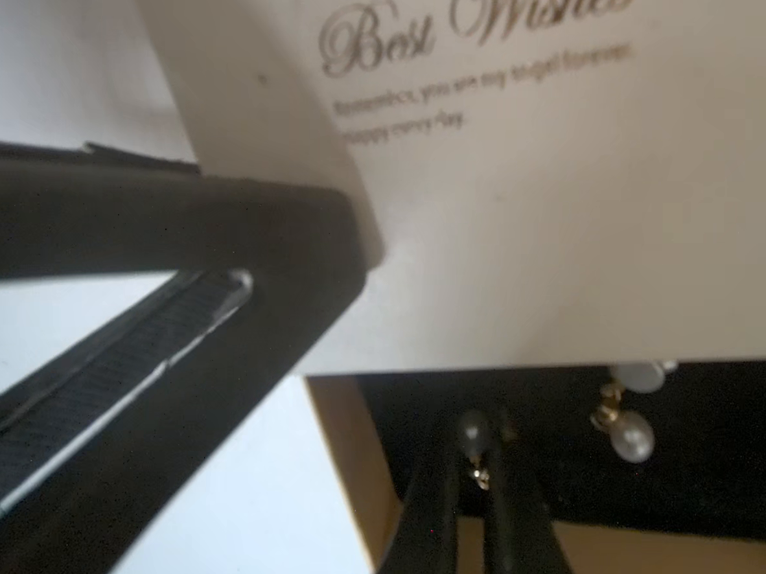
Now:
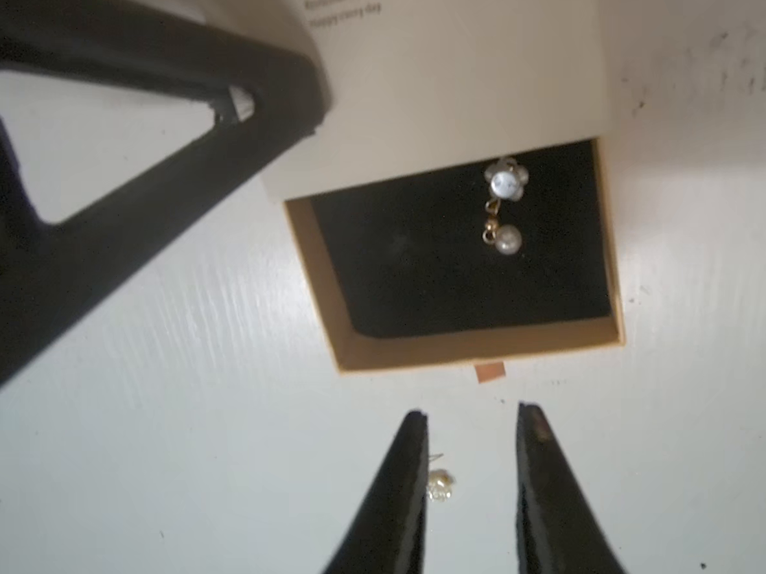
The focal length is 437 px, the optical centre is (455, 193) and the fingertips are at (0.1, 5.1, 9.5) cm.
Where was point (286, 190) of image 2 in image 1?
[310, 365]
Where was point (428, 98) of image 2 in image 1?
[542, 263]
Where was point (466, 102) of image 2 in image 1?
[611, 275]
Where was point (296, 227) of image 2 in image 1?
[323, 411]
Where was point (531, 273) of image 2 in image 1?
[664, 473]
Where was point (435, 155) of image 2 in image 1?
[548, 350]
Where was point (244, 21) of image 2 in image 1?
[238, 128]
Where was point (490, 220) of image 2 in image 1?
[607, 406]
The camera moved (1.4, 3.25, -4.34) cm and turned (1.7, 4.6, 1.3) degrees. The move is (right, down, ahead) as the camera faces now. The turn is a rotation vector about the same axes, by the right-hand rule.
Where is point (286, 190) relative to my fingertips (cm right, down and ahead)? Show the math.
In image 1: (310, 365)
Lens distortion: small
Corrected for the turn = (310, 365) rotated by (-1.7, -4.6, -1.3) degrees = (272, 390)
Parallax in y = 390 - 190 = 200 px
Pixels from centre = 390 - 193 = 197 px
Depth = (focal length × move down - pixels from centre × move ahead) / parallax = (437 × 3.25 - 197 × (-4.34)) / 200 = (1420.25 - (-854.98)) / 200 = 2275.23 / 200 = 11.4 cm
Right of the camera = (x - centre x) × depth / focal length = (286 - 455) × 11.4 / 437 = -4.4 cm
Down from the camera = (y - centre y) × depth / focal length = (190 - 193) × 11.4 / 437 = -0.1 cm
From the fingertips = (right, down, depth) - fingertips = (-4.4, -0.1, 11.4) - (0.1, 5.1, 9.5) = (-4.5, -5.2, 1.9) cm
Between the fingers? no
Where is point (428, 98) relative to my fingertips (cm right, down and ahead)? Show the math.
In image 1: (542, 263)
Lens distortion: small
Corrected for the turn = (542, 263) rotated by (-1.7, -4.6, -1.3) degrees = (508, 274)
Parallax in y = 274 - 98 = 176 px
Pixels from centre = 274 - 193 = 81 px
Depth = (focal length × move down - pixels from centre × move ahead) / parallax = (437 × 3.25 - 81 × (-4.34)) / 176 = (1420.25 - (-351.54)) / 176 = 1771.79 / 176 = 10.1 cm
Right of the camera = (x - centre x) × depth / focal length = (428 - 455) × 10.1 / 437 = -0.6 cm
Down from the camera = (y - centre y) × depth / focal length = (98 - 193) × 10.1 / 437 = -2.2 cm
From the fingertips = (right, down, depth) - fingertips = (-0.6, -2.2, 10.1) - (0.1, 5.1, 9.5) = (-0.7, -7.3, 0.6) cm
Between the fingers? no
